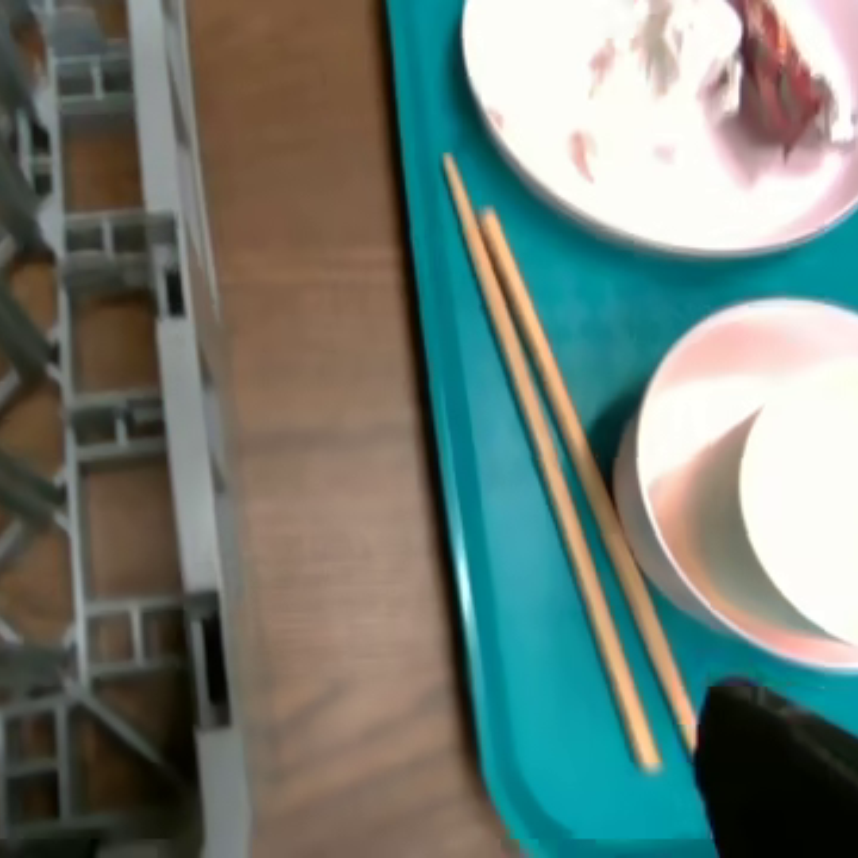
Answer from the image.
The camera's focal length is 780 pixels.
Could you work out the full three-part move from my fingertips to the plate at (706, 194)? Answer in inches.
6.1 in right, 0.8 in up, 10.2 in forward

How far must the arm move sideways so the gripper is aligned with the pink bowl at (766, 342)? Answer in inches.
6.0 in right

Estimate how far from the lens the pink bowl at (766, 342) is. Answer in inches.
~10.6 in

